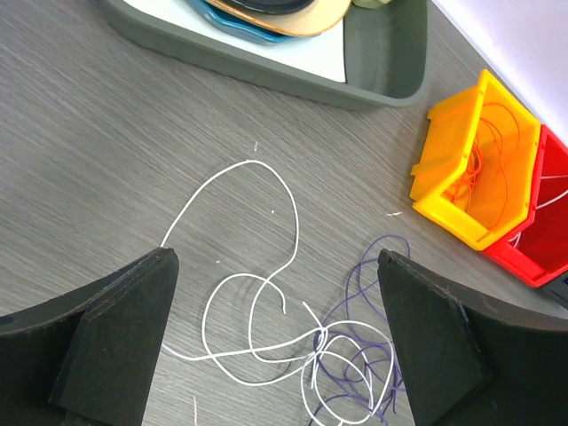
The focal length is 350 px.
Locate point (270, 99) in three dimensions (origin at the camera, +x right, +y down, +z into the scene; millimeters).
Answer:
(-15, -120, 362)

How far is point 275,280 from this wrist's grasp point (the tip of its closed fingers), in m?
0.19

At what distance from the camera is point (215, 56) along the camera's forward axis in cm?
29.8

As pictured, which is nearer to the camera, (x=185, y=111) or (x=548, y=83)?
(x=185, y=111)

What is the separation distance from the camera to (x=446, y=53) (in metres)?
0.50

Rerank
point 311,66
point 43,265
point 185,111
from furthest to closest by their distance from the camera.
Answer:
point 311,66, point 185,111, point 43,265

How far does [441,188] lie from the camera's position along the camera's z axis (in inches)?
14.85

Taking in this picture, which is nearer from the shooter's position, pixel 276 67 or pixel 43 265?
pixel 43 265

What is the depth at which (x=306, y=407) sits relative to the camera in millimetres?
333

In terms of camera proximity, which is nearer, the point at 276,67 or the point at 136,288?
the point at 136,288

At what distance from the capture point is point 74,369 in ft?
0.25

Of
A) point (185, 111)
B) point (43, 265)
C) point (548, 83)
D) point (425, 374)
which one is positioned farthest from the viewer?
point (548, 83)

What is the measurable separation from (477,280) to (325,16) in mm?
381

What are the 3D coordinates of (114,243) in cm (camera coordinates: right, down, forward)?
(-13.8, 2.3, 27.9)

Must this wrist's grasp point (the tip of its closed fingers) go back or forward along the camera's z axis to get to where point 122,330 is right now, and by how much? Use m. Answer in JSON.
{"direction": "back", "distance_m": 0.052}

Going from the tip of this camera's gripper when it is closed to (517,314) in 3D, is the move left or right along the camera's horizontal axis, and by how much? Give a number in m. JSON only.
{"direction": "right", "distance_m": 0.055}

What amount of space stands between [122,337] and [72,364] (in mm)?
23

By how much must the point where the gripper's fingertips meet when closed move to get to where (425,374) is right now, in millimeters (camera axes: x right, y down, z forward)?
(44, 28, -48)

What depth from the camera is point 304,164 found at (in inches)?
14.56

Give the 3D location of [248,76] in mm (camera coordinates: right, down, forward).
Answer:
(-35, -133, 334)

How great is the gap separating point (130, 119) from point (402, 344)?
0.28 meters

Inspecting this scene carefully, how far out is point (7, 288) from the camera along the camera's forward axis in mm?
245

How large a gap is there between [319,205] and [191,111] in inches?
6.25

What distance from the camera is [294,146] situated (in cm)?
36.7

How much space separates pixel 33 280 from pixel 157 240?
0.09m

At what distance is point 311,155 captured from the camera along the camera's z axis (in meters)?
0.38

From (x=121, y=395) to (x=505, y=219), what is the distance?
0.45 metres
